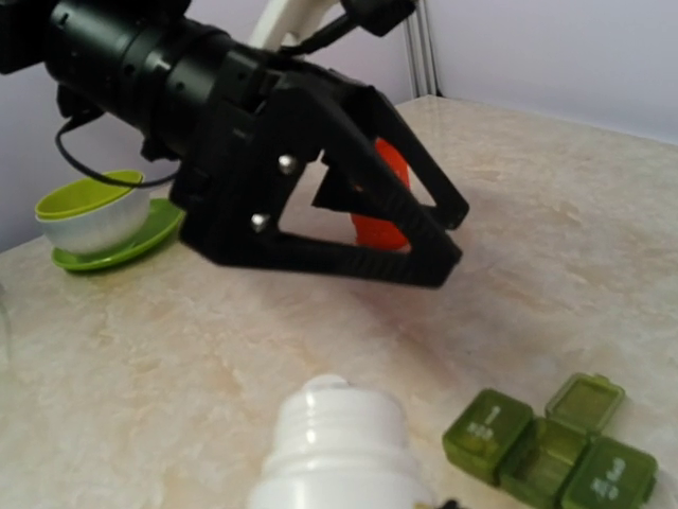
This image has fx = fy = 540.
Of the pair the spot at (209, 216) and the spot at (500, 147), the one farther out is the spot at (500, 147).
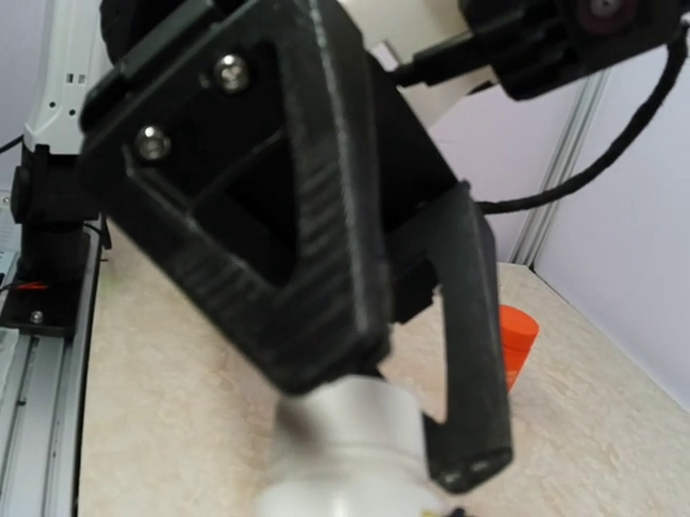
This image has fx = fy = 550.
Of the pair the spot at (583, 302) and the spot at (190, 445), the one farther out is the spot at (583, 302).
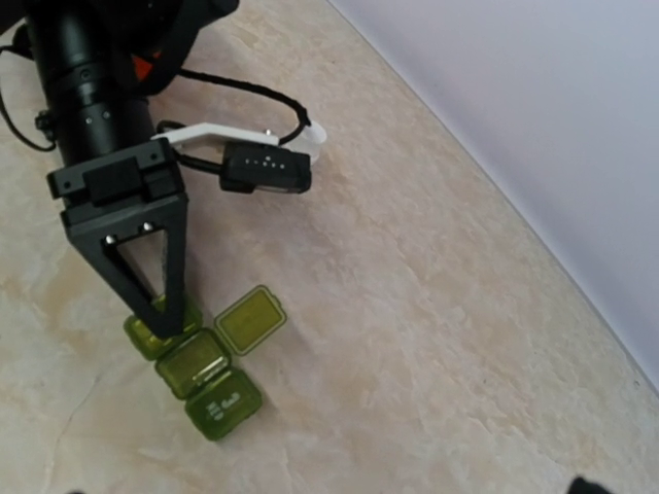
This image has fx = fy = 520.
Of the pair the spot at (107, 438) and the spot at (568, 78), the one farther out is the spot at (568, 78).
